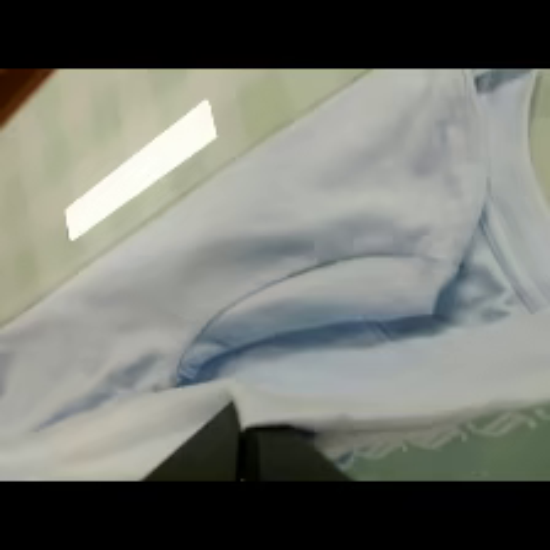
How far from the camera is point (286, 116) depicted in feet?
1.255

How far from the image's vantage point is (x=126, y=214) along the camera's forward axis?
0.480 m

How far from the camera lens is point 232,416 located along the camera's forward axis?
0.573 feet

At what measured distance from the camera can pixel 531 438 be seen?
28.2 cm

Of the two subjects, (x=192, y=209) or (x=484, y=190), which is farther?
(x=192, y=209)

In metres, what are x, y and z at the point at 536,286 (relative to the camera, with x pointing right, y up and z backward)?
(0.150, 0.010, -0.285)

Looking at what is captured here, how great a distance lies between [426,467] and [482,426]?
0.040 meters

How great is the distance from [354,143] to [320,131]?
0.093 feet

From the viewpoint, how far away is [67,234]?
530 mm

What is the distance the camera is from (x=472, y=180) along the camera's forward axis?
1.012ft

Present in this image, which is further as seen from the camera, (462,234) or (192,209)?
(192,209)

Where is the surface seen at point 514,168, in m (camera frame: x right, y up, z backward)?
(0.144, 0.072, -0.294)

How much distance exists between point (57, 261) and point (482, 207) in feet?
1.257

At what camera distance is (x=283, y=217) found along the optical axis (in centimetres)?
37.6

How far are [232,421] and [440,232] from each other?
0.202 metres

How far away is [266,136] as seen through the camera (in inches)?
15.39

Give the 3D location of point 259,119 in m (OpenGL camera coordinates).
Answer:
(0.014, 0.131, -0.394)

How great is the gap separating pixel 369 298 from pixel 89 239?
28.1 centimetres

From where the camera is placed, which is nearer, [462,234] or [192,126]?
[462,234]

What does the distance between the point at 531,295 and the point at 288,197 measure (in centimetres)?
16.1

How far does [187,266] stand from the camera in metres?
0.421
